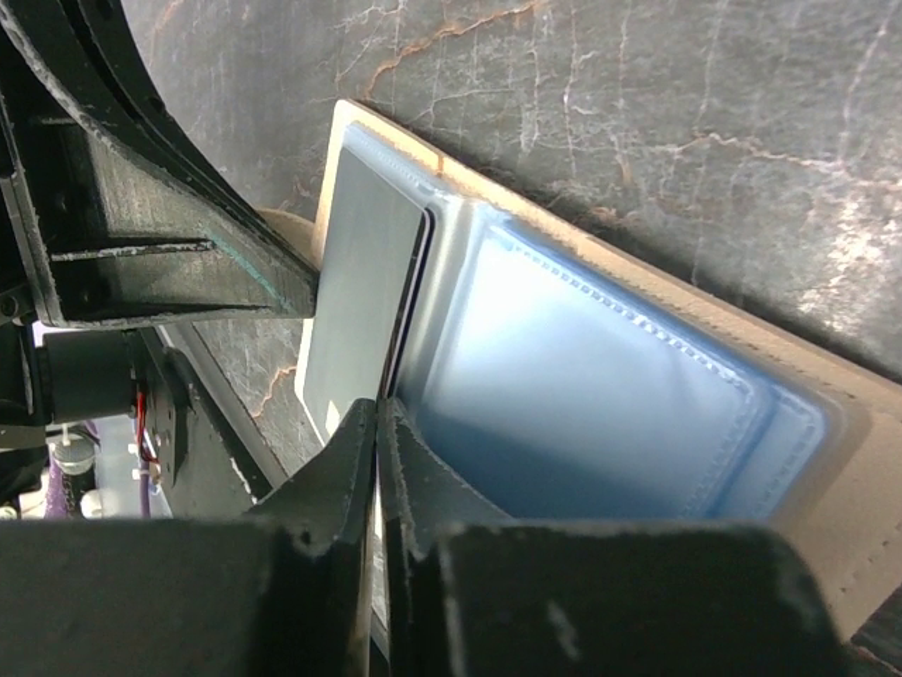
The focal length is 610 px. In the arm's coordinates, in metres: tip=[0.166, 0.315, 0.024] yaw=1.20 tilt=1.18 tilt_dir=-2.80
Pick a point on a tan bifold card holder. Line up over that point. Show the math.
Tan bifold card holder: pixel (868, 497)
Spot straight below the gripper: (427, 403)
Offset right in the picture ≈ 0.097 m
Offset up in the picture ≈ 0.005 m (measured in the arm's xy plane; from this camera angle, the point appears below the landing spot)
Picture right, in the arm's axes = (cos(yaw), sin(yaw)) = (cos(1.20), sin(1.20)) = (0.362, 0.932)
Picture up, in the arm's axes = (-sin(yaw), cos(yaw)) = (-0.932, 0.362)
Move = offset right × picture right + offset up × picture up = 0.097 × (0.362, 0.932) + 0.005 × (-0.932, 0.362) = (0.030, 0.092) m
Target = tip + move = (0.166, 0.315) + (0.030, 0.092) = (0.196, 0.407) m
Distance to move = √(0.030² + 0.092²) = 0.097 m
Already lined up (within 0.02 m)? 0.097 ≥ 0.02, so no
